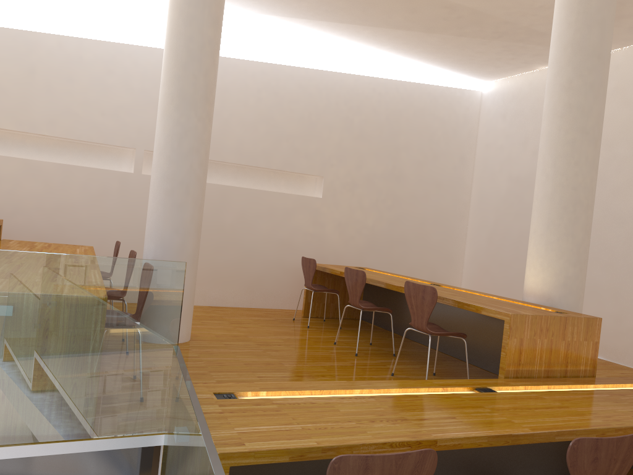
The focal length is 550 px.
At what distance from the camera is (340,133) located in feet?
22.1

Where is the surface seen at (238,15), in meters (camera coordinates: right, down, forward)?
(-0.85, -2.43, 5.99)

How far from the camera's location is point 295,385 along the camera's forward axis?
2.61 m

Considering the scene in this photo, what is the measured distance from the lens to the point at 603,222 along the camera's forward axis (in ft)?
18.5

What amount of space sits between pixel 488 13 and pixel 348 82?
6.51 ft

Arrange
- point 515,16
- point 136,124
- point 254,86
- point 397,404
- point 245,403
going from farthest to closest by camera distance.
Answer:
point 254,86, point 136,124, point 515,16, point 397,404, point 245,403

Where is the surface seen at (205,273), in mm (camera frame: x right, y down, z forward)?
(-1250, 400, 6174)

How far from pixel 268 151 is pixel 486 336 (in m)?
3.29

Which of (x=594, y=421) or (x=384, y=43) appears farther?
(x=384, y=43)

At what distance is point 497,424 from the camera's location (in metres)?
2.35

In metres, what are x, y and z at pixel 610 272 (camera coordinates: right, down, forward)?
(2.95, 0.35, 5.49)

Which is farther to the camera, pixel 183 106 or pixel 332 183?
pixel 332 183

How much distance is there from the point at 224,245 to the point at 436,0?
11.0 ft

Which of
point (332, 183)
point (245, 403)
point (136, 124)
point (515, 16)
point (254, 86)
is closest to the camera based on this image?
point (245, 403)

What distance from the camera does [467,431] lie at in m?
2.22

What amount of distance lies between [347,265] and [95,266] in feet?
15.7

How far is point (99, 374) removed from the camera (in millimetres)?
2306

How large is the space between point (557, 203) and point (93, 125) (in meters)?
4.47

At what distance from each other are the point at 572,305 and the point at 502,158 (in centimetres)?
345

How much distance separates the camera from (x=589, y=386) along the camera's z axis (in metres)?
3.28

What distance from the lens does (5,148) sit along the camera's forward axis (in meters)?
5.54

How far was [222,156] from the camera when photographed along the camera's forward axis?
6.18m

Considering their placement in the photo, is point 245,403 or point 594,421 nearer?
point 245,403
